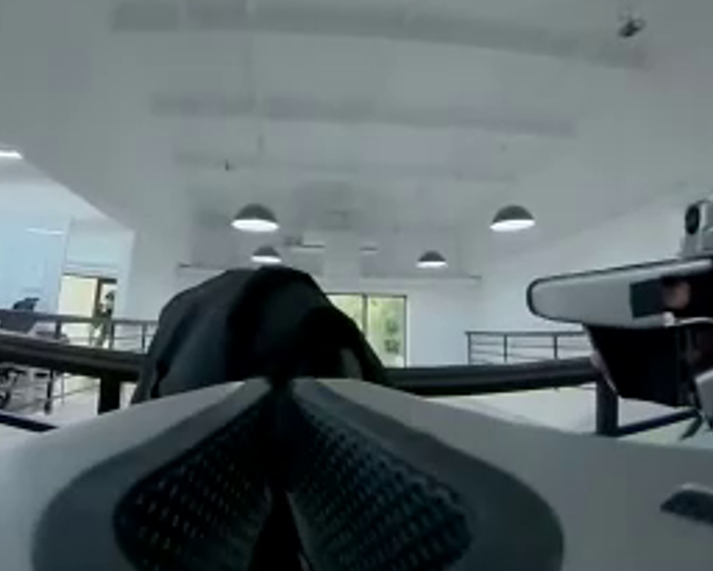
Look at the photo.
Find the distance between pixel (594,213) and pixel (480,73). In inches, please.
130.4 inches
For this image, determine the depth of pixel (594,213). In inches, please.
241.0 inches
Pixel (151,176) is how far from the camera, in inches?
194.0 inches
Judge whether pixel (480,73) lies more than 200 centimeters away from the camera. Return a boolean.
true
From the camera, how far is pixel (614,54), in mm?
3644 millimeters
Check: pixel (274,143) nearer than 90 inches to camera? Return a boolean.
false
